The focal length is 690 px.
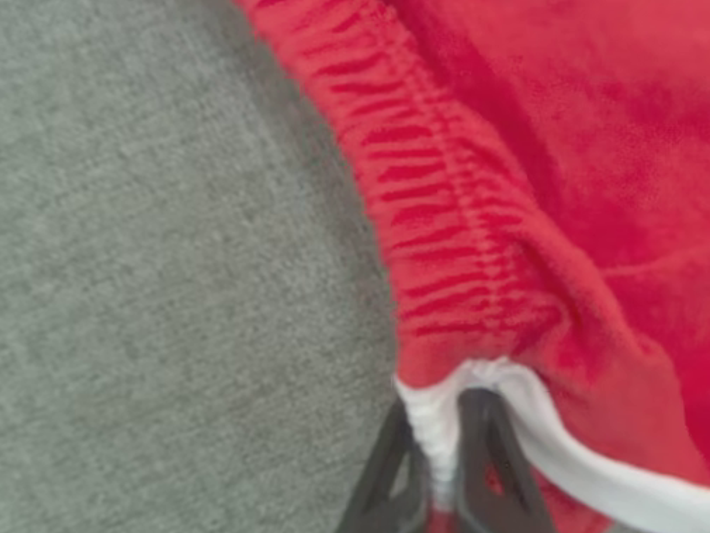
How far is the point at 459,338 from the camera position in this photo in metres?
0.09

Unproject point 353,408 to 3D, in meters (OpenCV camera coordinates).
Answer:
(0.000, 0.020, 0.096)

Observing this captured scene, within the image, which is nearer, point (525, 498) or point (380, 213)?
point (525, 498)

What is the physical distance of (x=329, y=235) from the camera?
0.328 ft

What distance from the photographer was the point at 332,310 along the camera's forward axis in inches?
3.87

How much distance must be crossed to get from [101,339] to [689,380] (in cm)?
8.5

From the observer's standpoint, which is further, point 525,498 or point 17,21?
point 17,21

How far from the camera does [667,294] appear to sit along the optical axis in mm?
98

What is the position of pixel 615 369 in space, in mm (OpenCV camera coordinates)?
(36, 14, 92)

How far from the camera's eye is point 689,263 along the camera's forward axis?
3.84 inches

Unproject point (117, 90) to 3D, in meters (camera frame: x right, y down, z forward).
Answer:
(-0.033, -0.024, 0.104)

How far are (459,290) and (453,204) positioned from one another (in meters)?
0.01

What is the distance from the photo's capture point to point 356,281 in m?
0.10

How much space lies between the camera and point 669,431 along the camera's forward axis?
95 millimetres

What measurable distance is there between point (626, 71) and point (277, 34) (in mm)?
50

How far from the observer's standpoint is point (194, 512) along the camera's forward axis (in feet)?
0.31

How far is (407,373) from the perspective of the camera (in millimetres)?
93

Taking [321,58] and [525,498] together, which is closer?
[525,498]

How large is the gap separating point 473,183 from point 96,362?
0.187ft

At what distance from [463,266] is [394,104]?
0.080ft
